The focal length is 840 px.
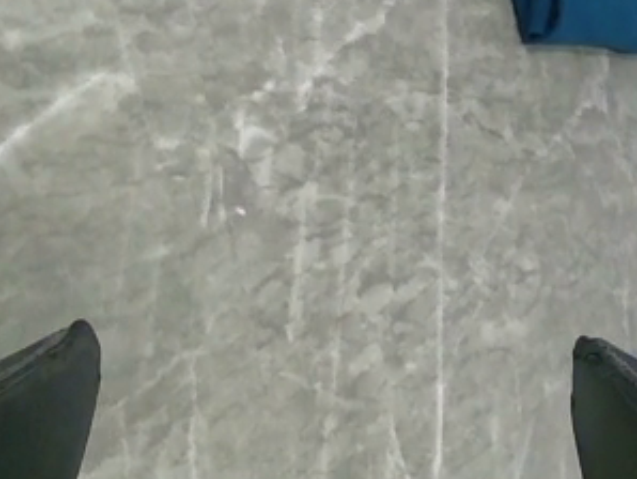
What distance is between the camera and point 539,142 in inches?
22.40

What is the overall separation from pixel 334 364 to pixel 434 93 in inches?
7.40

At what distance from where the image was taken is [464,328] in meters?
0.460

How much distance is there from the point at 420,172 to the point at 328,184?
3.04 inches

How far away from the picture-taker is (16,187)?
0.946ft

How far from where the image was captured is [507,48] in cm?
56.3

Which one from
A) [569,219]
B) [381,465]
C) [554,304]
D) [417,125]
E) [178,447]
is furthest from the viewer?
[569,219]

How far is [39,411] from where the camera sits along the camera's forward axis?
125 millimetres

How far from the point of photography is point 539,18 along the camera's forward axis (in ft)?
1.861

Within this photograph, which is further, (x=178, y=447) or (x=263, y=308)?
(x=263, y=308)

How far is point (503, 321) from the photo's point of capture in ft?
1.602

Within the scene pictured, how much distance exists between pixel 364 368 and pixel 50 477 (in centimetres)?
27.3

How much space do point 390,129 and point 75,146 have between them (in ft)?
0.623

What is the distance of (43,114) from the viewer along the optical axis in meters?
0.302

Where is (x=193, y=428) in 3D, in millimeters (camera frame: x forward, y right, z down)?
(318, -47, 72)

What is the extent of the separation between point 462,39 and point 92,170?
0.291 meters

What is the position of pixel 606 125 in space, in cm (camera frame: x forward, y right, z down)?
(65.9, 23.0, -9.2)

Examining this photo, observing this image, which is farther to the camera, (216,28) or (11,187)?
(216,28)

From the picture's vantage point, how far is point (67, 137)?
0.306 metres

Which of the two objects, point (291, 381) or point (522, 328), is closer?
point (291, 381)

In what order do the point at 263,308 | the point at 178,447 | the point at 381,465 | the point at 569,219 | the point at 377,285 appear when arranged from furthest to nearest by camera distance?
the point at 569,219 > the point at 377,285 > the point at 381,465 > the point at 263,308 > the point at 178,447

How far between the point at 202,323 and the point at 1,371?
0.693 feet

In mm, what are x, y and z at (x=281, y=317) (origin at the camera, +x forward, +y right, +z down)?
(363, -16, 34)
